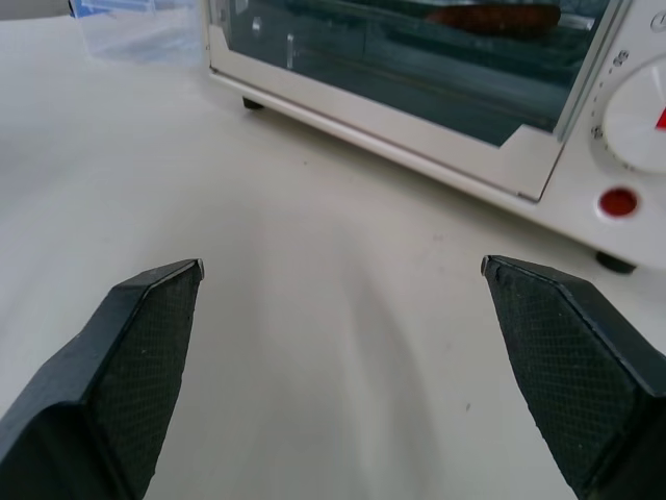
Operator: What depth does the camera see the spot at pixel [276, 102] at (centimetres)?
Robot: 28.8 centimetres
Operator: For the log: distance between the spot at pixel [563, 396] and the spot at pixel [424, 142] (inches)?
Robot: 7.0 inches
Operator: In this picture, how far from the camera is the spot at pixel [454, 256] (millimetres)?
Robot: 216 millimetres
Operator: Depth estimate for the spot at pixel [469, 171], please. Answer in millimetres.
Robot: 217 millimetres
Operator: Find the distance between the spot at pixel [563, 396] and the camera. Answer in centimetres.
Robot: 7.0 centimetres
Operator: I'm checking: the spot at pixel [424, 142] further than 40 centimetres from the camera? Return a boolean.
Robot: False
